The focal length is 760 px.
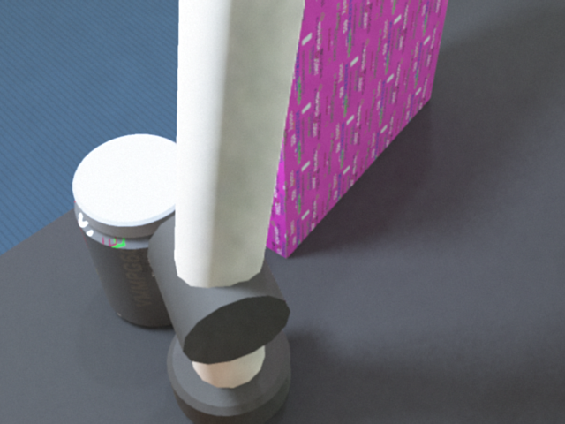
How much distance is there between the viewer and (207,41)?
27.1 centimetres

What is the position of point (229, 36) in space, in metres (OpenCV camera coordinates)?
(-0.019, -0.061, 0.266)

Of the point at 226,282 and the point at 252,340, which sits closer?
the point at 226,282

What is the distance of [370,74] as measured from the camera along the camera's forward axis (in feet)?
1.730

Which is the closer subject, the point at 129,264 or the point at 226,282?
the point at 226,282

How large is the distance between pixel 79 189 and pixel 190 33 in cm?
20.6

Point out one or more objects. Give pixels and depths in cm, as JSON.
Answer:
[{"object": "jar", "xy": [127, 218], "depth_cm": 44.1}]

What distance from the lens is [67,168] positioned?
149.0 centimetres

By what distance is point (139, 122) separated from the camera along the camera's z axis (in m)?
1.564

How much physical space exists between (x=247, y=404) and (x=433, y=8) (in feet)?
1.047

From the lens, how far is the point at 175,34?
1.733 meters

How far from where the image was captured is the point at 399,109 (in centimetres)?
61.2

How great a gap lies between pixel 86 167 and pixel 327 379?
0.206 meters

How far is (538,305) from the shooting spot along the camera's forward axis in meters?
0.536

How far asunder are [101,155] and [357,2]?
0.182m

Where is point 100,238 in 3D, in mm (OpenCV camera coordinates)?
(-108, 15, 456)

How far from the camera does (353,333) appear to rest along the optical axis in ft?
1.723
